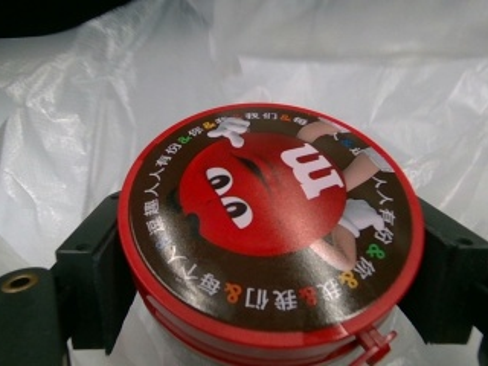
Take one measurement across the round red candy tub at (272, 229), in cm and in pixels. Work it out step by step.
True size: about 6.5 cm
Opposite edges: (121, 234), (423, 234)
Size in pixels = 423 - 121 = 302 px
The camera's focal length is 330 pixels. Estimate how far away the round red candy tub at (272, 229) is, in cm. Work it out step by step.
Depth = focal length * true size / size in pixels = 330 * 6.5 / 302 = 7.1 cm
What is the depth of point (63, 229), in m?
0.16
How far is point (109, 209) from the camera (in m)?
0.08
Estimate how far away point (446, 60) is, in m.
0.25
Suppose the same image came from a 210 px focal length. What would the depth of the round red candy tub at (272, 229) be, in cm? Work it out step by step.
Depth = focal length * true size / size in pixels = 210 * 6.5 / 302 = 4.5 cm
